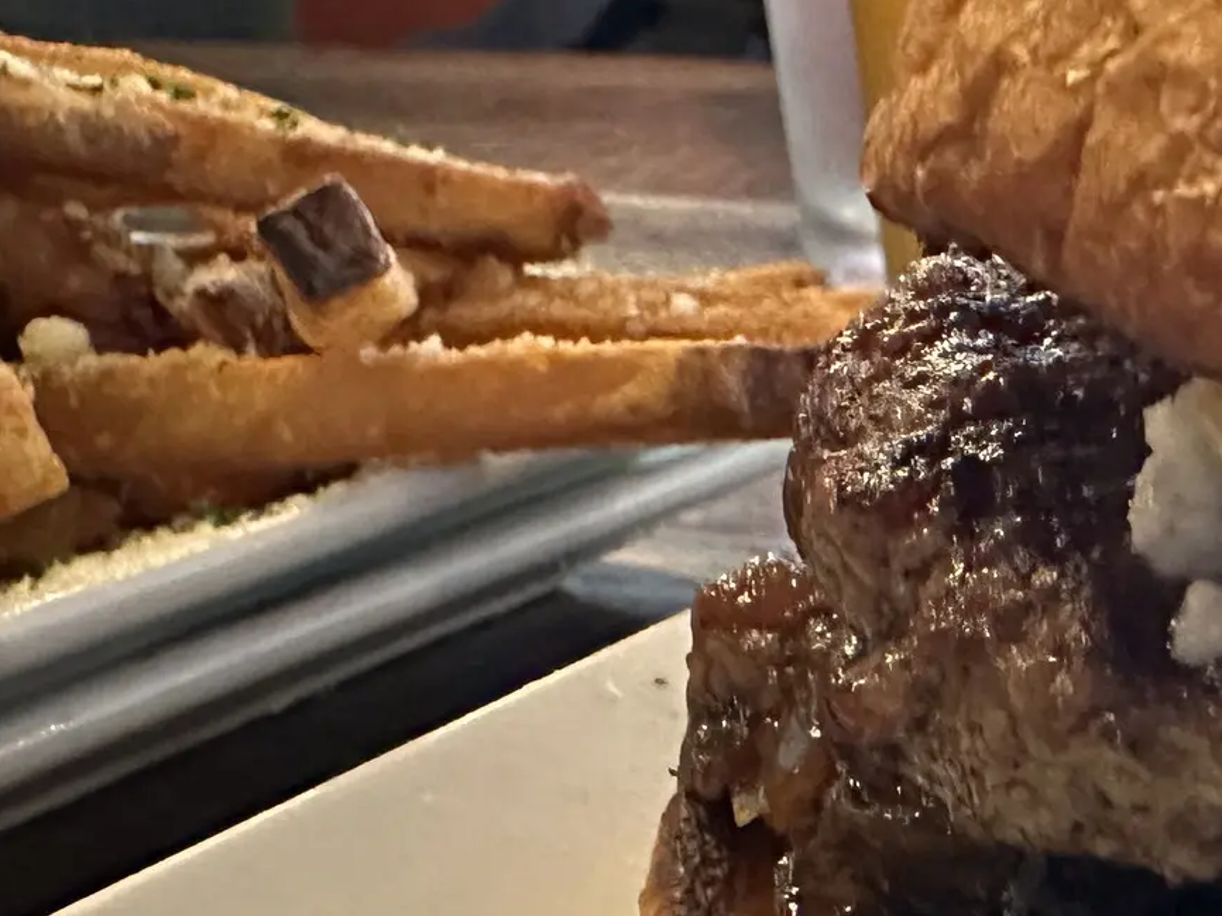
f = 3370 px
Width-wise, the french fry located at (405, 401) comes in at 1 cm.
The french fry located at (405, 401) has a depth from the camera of 30 cm.
